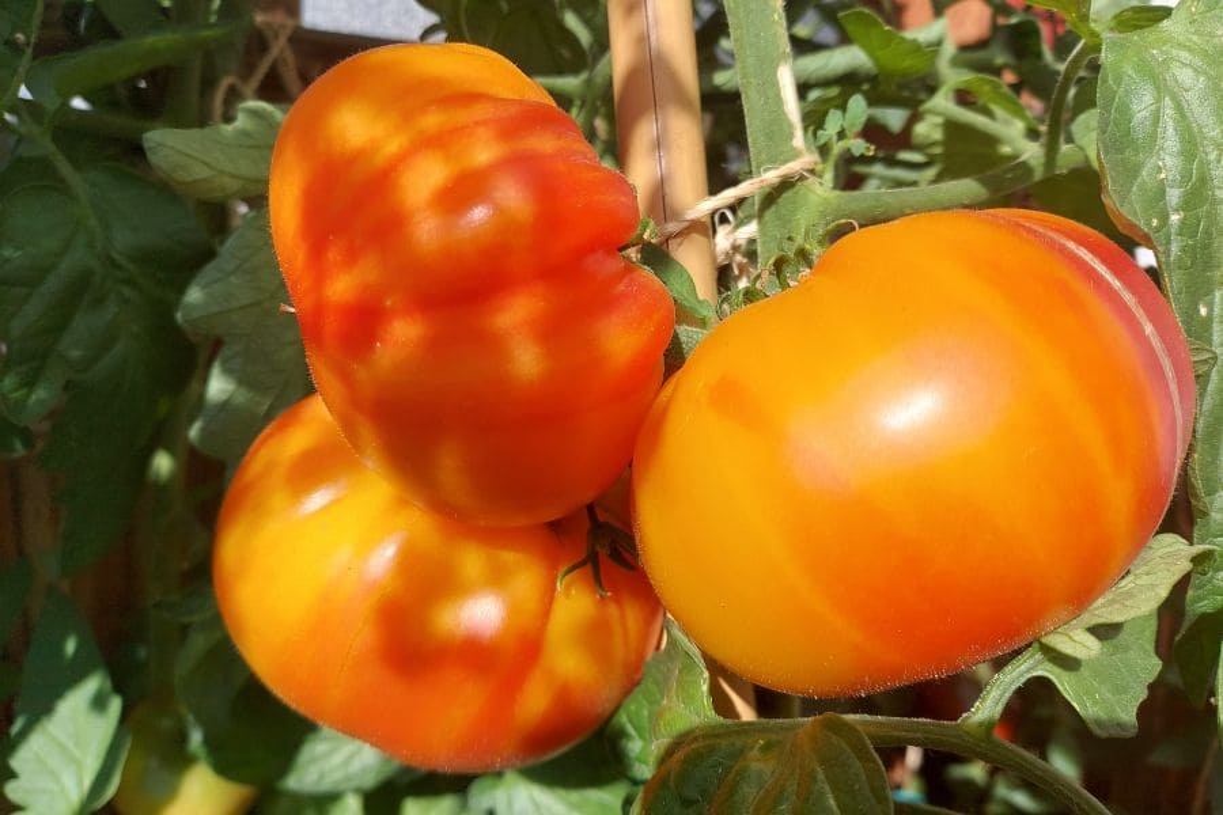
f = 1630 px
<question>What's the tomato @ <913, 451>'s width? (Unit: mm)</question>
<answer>100 mm</answer>
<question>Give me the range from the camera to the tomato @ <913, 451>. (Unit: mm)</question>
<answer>273 mm</answer>
